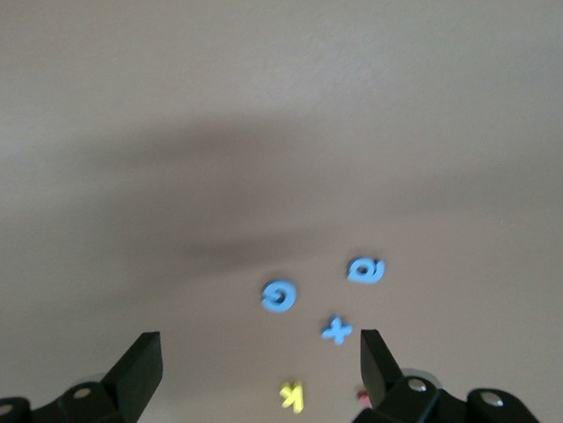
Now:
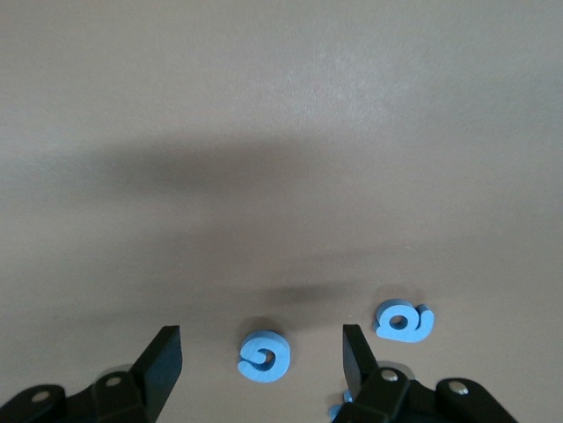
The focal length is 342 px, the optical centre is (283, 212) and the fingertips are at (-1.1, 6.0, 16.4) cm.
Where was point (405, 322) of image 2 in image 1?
[366, 270]
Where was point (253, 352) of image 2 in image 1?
[271, 293]
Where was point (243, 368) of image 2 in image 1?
[264, 304]
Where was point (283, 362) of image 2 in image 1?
[290, 298]
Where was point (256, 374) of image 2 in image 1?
[273, 307]
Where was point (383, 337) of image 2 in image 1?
[351, 281]
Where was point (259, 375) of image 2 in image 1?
[275, 307]
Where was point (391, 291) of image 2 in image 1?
[357, 249]
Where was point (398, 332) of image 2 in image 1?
[361, 277]
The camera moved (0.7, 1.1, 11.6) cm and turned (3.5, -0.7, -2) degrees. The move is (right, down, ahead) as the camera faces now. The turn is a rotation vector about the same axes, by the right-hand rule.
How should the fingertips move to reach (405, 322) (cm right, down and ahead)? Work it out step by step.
Same point in image 1: (366, 270)
Lens distortion: small
Without the rotation = (366, 270) rotated by (-3.5, 0.7, 2) degrees = (369, 295)
Disparity in x = 369 - 405 = -36 px
Pixels from centre = 369 - 283 = 86 px
Depth = (focal length * move right - pixels from centre * move ahead) / disparity = (342 * 0.7 - 86 * 11.6) / (-36) = (239.4 - 997.6) / (-36) = -758.2 / (-36) = 21.1 cm
Right of the camera = (x - centre x) * depth / focal length = (405 - 283) * 21.1 / 342 = 7.5 cm
Down from the camera = (y - centre y) * depth / focal length = (322 - 212) * 21.1 / 342 = 6.8 cm
Offset = (right, down, depth) - fingertips = (7.5, 6.8, 21.1) - (-1.1, 6.0, 16.4) = (8.6, 0.8, 4.7) cm
Would the fingertips close on that exact spot? no
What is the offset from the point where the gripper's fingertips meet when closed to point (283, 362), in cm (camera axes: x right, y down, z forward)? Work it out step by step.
Same point in image 1: (290, 298)
Lens distortion: small
Without the rotation = (290, 298) rotated by (-3.5, 0.7, 2) degrees = (291, 321)
Disparity in y = 321 - 362 = -41 px
Pixels from centre = 321 - 212 = 109 px
Depth = (focal length * move down - pixels from centre * move ahead) / disparity = (342 * 1.1 - 109 * 11.6) / (-41) = (376.2 - 1264.4) / (-41) = -888.2 / (-41) = 21.7 cm
Right of the camera = (x - centre x) * depth / focal length = (283 - 283) * 21.7 / 342 = 0.0 cm
Down from the camera = (y - centre y) * depth / focal length = (362 - 212) * 21.7 / 342 = 9.5 cm
Offset = (right, down, depth) - fingertips = (0.0, 9.5, 21.7) - (-1.1, 6.0, 16.4) = (1.1, 3.5, 5.3) cm
Would the fingertips close on that exact spot? no
